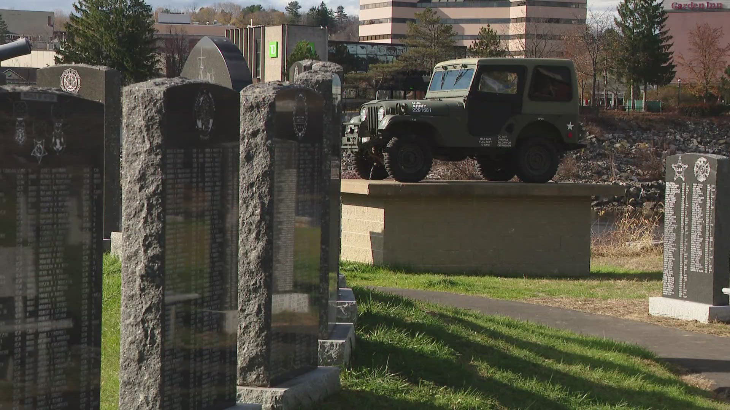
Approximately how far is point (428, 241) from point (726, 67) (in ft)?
192

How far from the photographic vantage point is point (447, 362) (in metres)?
6.41

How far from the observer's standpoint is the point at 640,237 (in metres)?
18.2

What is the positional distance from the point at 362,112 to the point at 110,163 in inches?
221

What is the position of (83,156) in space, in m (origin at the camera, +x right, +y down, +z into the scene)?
(-1.10, -0.19, 3.52)

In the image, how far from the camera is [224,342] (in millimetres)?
4340

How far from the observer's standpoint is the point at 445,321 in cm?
798

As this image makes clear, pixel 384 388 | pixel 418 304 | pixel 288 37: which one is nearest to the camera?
pixel 384 388

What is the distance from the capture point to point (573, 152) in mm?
38594

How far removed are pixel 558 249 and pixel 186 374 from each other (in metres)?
11.1

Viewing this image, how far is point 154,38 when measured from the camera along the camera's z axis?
52.4m

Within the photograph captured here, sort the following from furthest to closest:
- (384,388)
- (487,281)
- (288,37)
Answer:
(288,37) → (487,281) → (384,388)

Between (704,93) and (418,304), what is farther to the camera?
(704,93)

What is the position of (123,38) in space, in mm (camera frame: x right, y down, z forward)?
(-12958, -8921, 48062)

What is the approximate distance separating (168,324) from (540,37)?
7268 centimetres

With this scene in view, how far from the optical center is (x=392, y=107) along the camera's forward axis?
47.4 feet

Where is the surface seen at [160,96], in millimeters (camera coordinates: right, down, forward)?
(-853, -452, 3742)

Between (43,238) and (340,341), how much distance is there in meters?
2.79

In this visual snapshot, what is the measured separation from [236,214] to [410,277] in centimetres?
820

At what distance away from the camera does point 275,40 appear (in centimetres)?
5609

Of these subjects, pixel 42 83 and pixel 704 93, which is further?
pixel 704 93

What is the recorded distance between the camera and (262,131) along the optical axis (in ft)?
15.4
